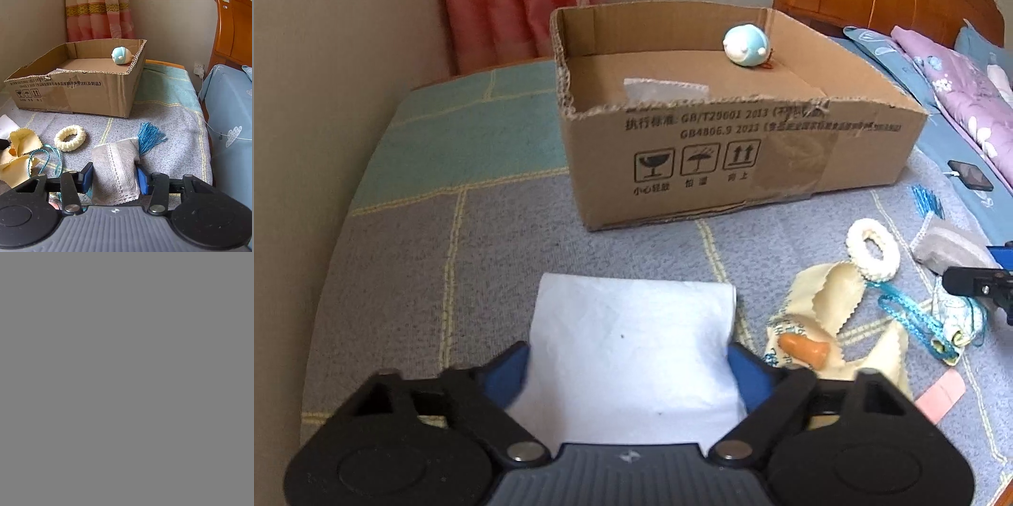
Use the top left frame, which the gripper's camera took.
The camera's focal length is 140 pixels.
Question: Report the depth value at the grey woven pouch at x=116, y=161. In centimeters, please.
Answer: 13.1cm

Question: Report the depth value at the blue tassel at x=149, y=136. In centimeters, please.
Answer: 20.2cm

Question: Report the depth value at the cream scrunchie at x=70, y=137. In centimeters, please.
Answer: 20.8cm

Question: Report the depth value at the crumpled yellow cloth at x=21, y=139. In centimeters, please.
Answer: 18.4cm

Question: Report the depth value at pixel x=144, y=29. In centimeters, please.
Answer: 91.7cm

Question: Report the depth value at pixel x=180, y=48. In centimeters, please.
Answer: 96.8cm

